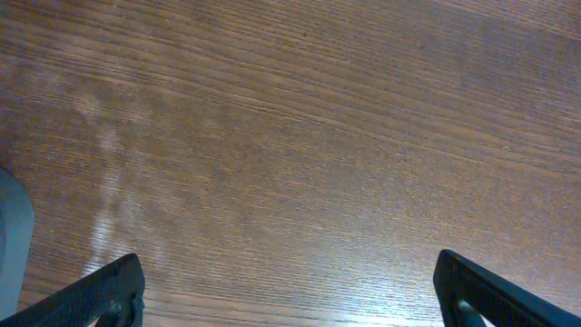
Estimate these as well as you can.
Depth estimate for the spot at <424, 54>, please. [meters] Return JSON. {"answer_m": 0.215}
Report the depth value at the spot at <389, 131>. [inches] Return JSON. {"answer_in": 8.6}
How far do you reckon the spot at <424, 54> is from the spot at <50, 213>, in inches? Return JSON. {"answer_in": 11.5}
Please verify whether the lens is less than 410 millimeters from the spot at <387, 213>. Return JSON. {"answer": true}
